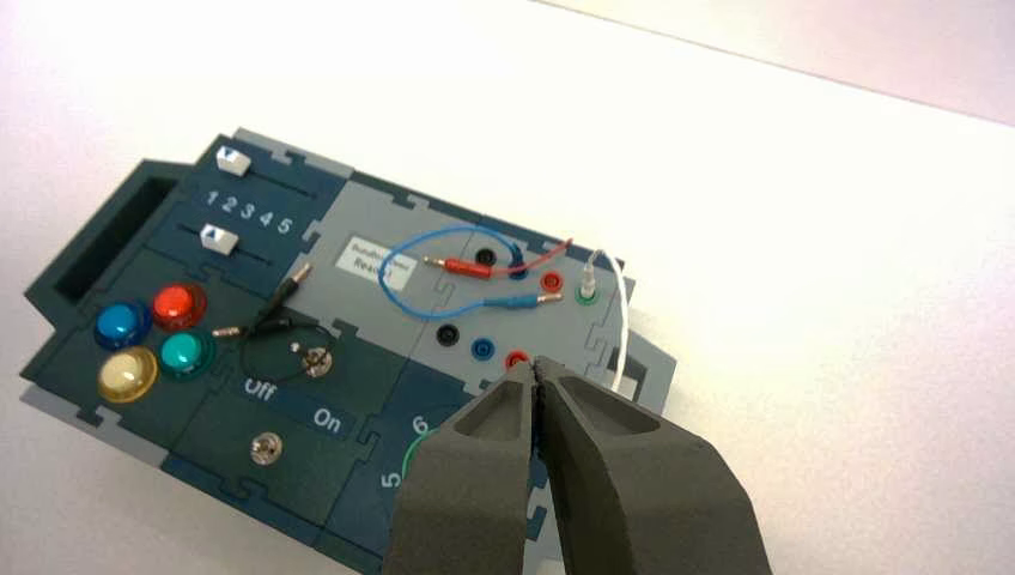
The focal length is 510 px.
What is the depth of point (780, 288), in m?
0.40
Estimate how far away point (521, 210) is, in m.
0.44
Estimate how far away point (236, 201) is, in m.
0.35
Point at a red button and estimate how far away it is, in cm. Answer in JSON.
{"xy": [181, 302], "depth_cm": 31.1}
